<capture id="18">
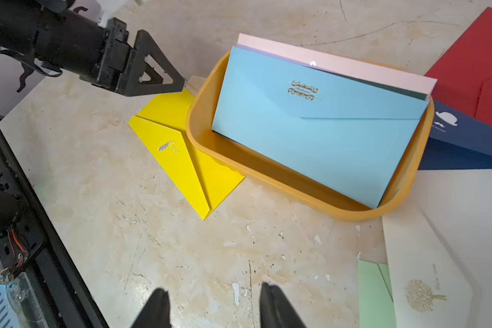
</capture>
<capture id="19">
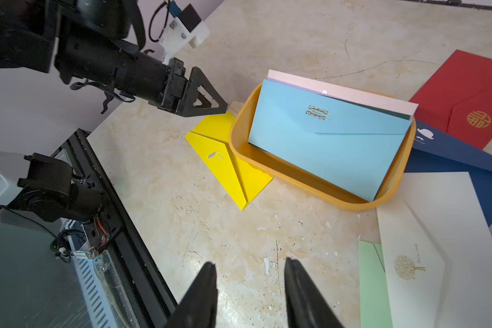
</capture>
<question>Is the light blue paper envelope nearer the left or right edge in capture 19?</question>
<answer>right</answer>
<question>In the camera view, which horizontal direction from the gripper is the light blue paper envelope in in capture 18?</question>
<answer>right</answer>
